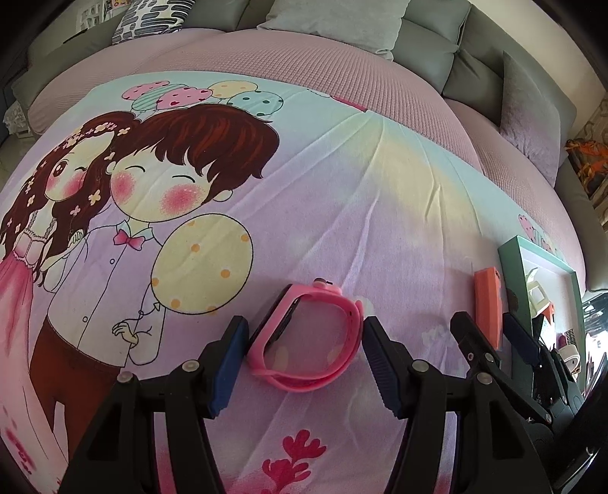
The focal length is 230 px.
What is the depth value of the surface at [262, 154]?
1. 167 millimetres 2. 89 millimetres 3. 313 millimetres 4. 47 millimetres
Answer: 1.
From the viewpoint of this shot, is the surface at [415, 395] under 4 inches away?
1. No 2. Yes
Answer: 2.
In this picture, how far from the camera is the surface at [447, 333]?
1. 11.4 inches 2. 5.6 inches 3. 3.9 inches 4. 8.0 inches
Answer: 2.
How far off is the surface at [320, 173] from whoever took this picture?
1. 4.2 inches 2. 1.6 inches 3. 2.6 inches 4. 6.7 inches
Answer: 4.
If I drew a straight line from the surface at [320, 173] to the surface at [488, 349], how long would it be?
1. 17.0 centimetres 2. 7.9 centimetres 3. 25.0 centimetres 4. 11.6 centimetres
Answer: 1.
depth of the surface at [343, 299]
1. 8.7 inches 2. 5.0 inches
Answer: 2.
